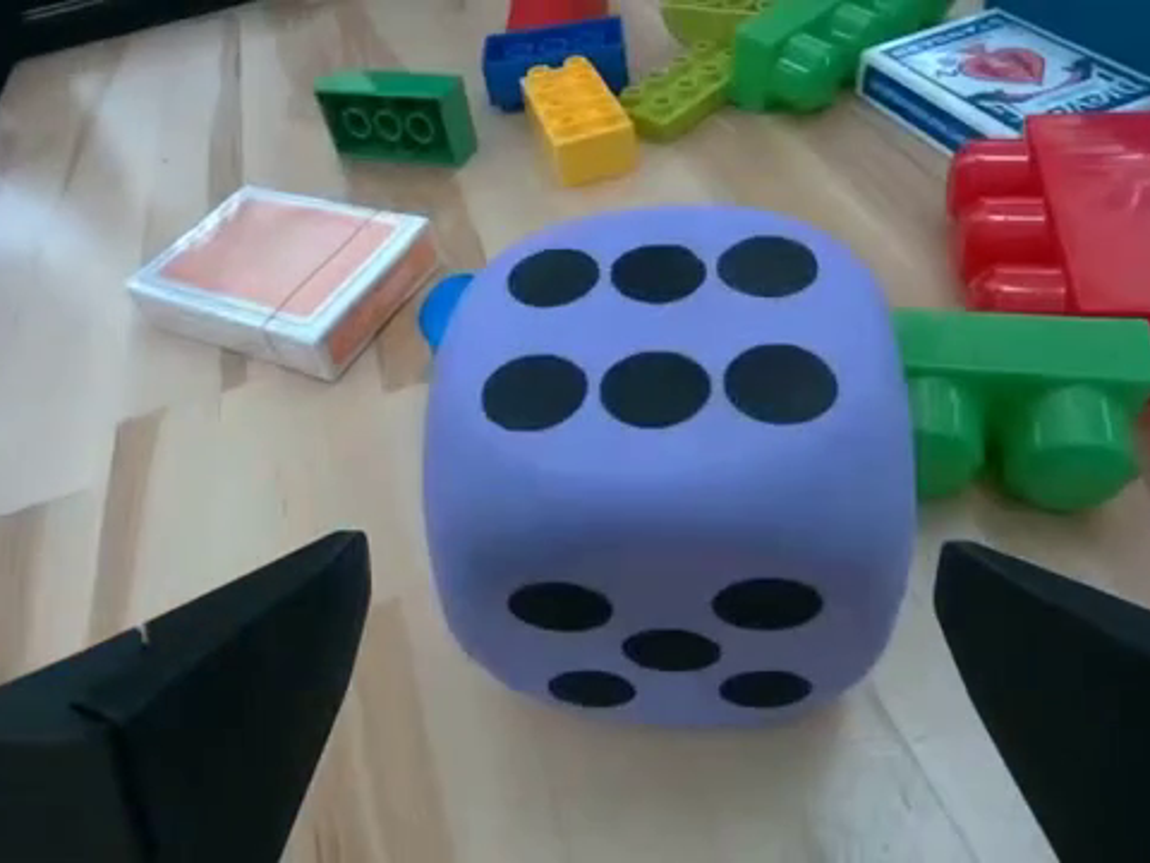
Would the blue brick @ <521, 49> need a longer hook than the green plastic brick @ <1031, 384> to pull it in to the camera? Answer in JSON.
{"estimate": "yes"}
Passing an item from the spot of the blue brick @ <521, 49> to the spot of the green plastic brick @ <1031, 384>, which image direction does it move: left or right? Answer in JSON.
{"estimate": "right"}
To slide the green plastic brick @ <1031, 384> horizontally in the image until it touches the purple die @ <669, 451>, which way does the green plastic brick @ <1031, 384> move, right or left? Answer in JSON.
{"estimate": "left"}
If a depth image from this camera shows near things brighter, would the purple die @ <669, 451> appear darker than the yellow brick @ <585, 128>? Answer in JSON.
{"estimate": "no"}
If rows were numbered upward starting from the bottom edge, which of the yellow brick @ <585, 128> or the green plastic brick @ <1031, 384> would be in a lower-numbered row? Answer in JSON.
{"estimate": "the green plastic brick"}
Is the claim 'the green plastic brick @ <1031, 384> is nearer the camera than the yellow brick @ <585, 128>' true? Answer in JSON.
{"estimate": "yes"}
